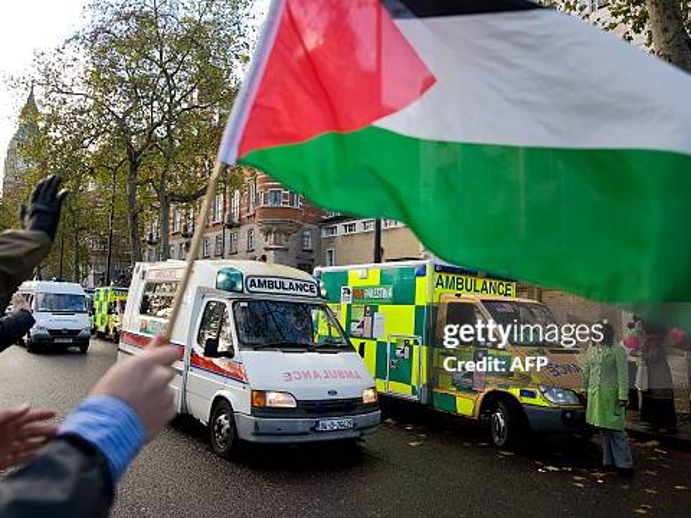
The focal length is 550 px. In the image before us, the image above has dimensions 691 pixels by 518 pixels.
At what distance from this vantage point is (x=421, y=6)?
7.85 ft

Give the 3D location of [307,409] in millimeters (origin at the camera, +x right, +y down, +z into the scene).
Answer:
(-480, 1895, 6923)

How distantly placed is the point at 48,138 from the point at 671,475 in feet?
85.9

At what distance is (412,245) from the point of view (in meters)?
31.8

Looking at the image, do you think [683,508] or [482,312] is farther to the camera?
[482,312]

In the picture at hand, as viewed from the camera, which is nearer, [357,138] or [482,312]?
[357,138]

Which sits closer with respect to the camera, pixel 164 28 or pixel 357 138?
pixel 357 138

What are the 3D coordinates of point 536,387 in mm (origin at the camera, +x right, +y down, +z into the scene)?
(2834, 1914, 8156)

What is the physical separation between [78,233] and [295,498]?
4895cm

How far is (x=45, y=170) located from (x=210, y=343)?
22.6m

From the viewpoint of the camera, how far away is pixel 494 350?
884 cm

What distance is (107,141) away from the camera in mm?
26078

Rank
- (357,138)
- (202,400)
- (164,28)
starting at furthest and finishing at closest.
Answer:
(164,28) > (202,400) > (357,138)

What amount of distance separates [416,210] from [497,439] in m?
7.24

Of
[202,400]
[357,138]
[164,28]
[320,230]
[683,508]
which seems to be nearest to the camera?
[357,138]

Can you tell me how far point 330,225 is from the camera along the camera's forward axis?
41910 mm

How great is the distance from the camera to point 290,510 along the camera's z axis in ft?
18.2

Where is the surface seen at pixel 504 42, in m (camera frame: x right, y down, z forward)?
(0.66, -0.89, 2.26)

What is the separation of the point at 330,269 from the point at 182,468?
6801mm

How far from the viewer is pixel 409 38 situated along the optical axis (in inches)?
94.5

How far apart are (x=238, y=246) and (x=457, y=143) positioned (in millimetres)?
45151

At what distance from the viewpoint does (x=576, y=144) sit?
2.08 meters

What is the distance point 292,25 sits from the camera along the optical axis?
248cm
